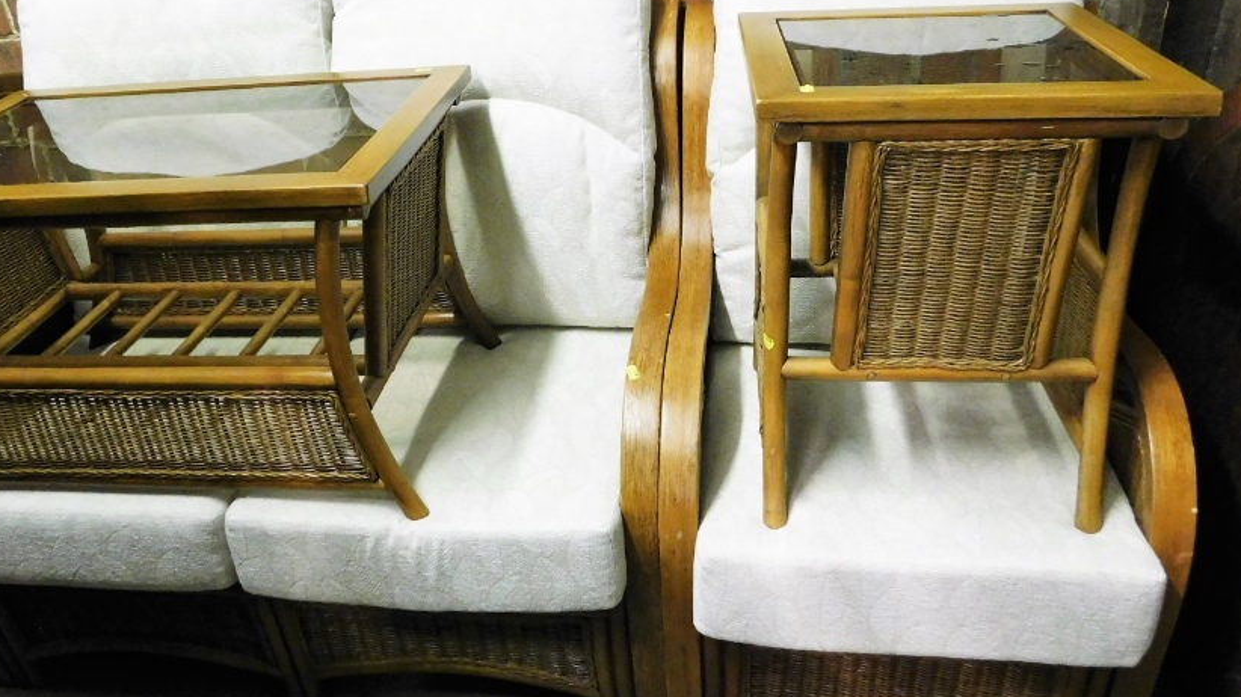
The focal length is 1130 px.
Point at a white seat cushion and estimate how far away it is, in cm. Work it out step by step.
Pixel: (917, 527)
Opposite edges: (704, 486), (1161, 581)
Size in the image = sqrt((1161 - 704)^2 + (581 - 486)^2) = 467 px
True size: about 54.5 cm
Depth = focal length * true size / size in the image = 1130 * 54.5 / 467 = 131.9 cm
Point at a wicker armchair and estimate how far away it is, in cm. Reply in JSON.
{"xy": [903, 530], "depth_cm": 130.5}
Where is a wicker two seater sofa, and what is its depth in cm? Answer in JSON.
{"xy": [449, 396], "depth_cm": 161.5}
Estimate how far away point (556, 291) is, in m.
1.713
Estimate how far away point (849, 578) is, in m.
1.283
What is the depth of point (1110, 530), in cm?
127.2
